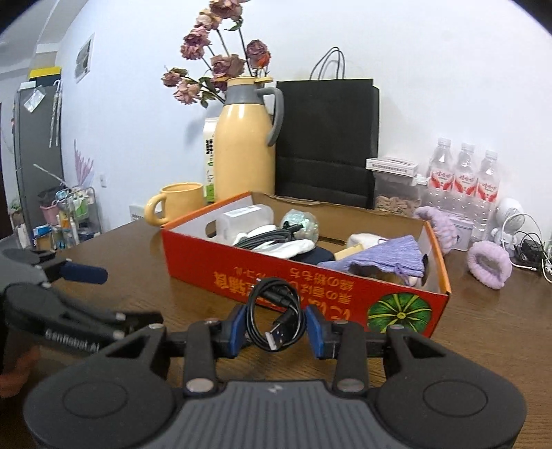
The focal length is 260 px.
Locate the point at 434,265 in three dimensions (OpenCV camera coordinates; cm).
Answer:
(17.7, 1.9, 24.8)

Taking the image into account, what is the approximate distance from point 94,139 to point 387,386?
189.6 cm

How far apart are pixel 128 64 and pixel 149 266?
1.25m

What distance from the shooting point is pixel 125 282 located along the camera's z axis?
12.29 inches

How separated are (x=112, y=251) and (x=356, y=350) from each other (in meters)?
0.46

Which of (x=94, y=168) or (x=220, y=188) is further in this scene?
(x=94, y=168)

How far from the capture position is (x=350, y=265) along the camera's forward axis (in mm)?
211

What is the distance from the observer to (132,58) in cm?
86.8

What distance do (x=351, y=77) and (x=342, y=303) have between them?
599mm

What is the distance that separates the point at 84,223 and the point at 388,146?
196.0 cm

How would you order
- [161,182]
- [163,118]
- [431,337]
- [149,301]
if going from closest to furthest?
[431,337], [149,301], [163,118], [161,182]

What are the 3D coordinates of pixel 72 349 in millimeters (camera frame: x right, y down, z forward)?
(-113, 55, 100)

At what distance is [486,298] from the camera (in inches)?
11.13

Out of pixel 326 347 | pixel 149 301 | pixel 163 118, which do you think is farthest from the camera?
pixel 163 118

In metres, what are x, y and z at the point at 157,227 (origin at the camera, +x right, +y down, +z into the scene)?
(-0.255, -0.046, 0.507)

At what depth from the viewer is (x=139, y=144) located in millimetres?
1044

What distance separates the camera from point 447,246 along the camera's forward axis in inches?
15.01

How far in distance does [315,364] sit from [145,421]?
192mm

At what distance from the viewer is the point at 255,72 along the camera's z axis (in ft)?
1.46

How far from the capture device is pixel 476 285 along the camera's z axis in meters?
0.32

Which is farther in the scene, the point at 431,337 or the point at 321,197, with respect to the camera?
the point at 321,197

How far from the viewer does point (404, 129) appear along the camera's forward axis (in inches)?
20.66
